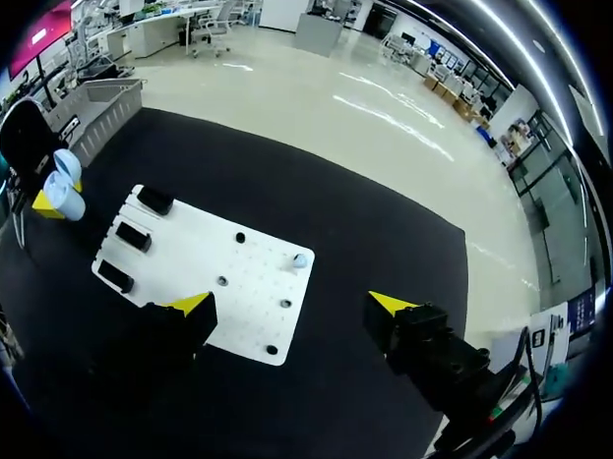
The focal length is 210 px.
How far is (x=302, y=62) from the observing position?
90.05 inches

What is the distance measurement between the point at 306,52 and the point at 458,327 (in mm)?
3923

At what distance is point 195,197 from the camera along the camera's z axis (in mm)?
267

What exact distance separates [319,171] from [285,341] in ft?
0.890

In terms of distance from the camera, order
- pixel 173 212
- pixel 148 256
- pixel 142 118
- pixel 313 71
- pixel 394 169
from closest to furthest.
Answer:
pixel 148 256 < pixel 173 212 < pixel 142 118 < pixel 394 169 < pixel 313 71

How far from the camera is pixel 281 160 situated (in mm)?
338

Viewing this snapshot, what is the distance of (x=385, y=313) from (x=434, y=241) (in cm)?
36.2

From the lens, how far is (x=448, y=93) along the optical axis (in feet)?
11.102

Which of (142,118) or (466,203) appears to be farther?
(466,203)

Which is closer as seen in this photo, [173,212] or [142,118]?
[173,212]

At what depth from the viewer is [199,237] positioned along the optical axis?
0.801 feet

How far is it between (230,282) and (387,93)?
3334mm

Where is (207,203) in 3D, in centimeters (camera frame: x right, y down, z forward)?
(-13.9, -3.6, 26.8)

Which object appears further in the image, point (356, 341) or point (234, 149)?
point (234, 149)

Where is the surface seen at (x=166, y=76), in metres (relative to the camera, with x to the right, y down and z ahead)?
(-1.629, -1.813, 1.523)

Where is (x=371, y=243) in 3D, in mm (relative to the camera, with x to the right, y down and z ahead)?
(103, 22, 319)

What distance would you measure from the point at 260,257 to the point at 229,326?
9.6cm

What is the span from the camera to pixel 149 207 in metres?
0.235

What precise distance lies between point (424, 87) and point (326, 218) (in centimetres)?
540.7

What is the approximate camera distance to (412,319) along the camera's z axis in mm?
70

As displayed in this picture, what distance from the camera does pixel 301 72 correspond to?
2099 mm

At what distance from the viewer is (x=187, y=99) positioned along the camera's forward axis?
141.2 centimetres

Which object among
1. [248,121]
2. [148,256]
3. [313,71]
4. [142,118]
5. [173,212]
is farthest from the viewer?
[313,71]
